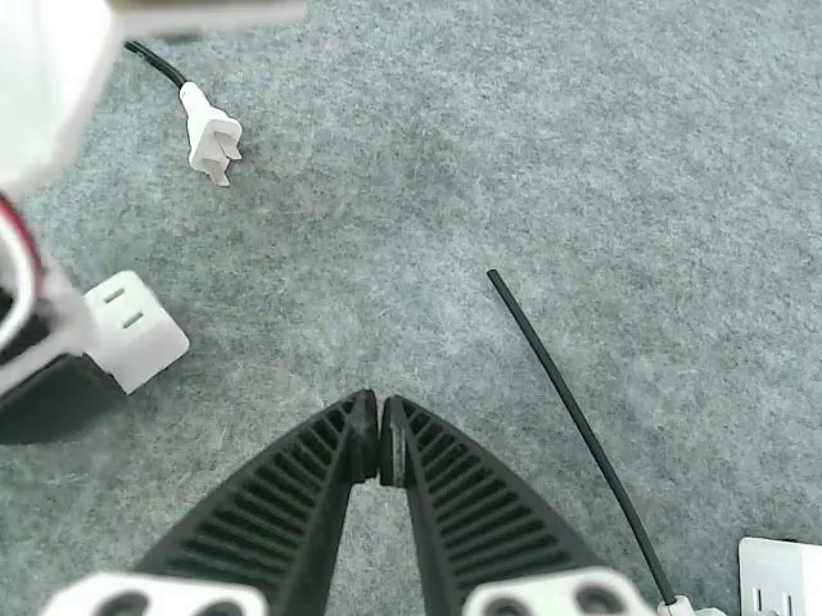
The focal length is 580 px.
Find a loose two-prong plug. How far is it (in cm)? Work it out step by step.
Location: (212, 140)
Opposite edges: (187, 137), (242, 129)
Apparent span = √((242 - 187)² + (137 - 129)²) = 56 px
Real span ≈ 2.2 cm
Distance from the camera = focal length · real span / apparent span = 580 · 2.2 / 56 = 22.8 cm
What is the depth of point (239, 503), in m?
0.094
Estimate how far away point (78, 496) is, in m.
0.183
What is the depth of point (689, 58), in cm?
30.8
